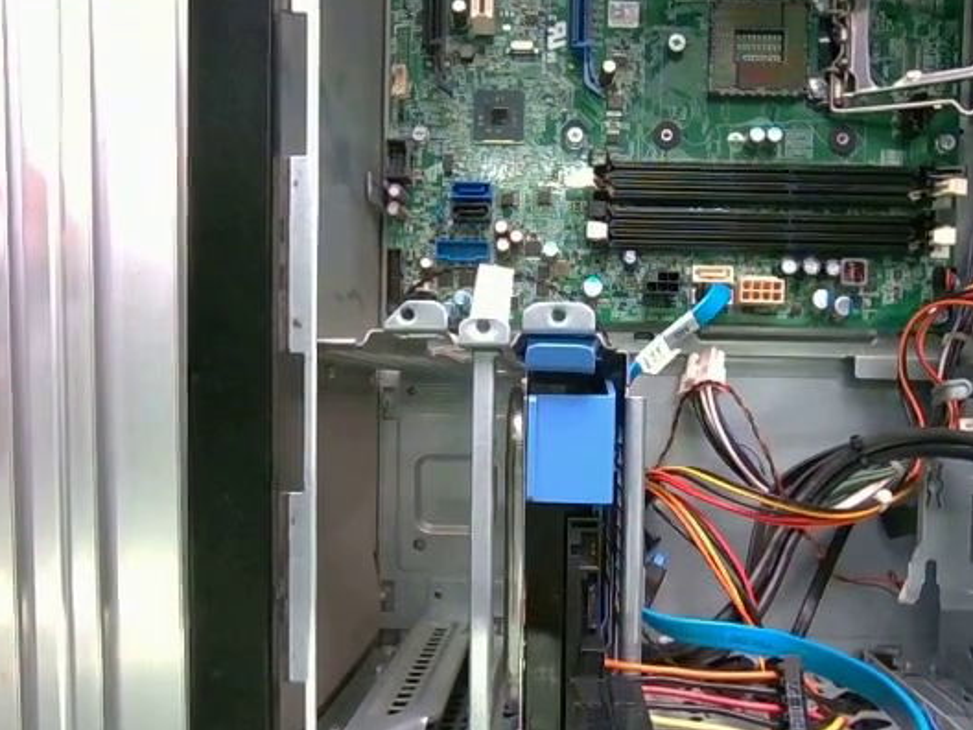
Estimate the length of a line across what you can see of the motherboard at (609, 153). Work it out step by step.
Real size ≈ 24.6 cm
Endpoints: (386, 152), (957, 156)
Size in pixels = sqrt((957 - 386)^2 + (156 - 152)^2) = 571 px
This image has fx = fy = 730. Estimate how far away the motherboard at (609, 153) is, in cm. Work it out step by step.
Depth = focal length * real size / size in pixels = 730 * 24.6 / 571 = 31.5 cm
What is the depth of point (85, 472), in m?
0.342
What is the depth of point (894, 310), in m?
0.315
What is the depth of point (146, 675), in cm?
34.6
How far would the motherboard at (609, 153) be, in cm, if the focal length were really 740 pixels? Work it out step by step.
Depth = focal length * real size / size in pixels = 740 * 24.6 / 571 = 31.9 cm
